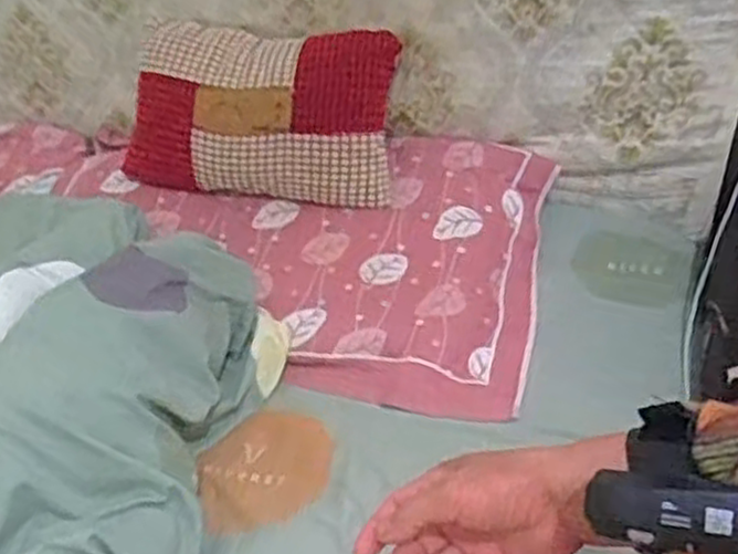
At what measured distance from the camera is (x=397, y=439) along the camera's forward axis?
0.971 meters

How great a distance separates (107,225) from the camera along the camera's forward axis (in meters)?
1.100

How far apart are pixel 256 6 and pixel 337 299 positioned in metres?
0.470

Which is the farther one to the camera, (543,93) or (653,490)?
(543,93)

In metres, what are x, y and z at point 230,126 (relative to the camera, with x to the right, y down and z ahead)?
(-0.196, -0.211, 1.160)

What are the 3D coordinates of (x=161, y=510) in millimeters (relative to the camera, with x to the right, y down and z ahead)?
(-212, 238, 831)

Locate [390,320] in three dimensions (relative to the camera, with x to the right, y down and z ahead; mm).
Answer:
(26, 56, 1074)

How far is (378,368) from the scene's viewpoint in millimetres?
1040

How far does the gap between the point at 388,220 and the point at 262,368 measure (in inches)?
11.08

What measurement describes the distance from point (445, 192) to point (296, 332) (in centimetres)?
29.7

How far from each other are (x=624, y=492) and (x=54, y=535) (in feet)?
1.847

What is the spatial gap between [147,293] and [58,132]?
584 mm

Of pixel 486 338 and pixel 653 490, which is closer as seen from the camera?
pixel 653 490

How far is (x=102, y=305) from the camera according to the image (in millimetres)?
899

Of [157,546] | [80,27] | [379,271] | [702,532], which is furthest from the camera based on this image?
[80,27]

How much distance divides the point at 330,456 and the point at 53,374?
0.326m

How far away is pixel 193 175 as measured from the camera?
1.213m

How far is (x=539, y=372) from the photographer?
3.436 ft

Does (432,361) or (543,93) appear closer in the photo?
(432,361)

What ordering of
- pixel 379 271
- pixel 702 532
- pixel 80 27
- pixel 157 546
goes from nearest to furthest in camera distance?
pixel 702 532 → pixel 157 546 → pixel 379 271 → pixel 80 27

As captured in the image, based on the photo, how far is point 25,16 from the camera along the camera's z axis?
1332mm

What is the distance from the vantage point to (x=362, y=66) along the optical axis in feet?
3.836

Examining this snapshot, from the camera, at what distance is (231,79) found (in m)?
1.199
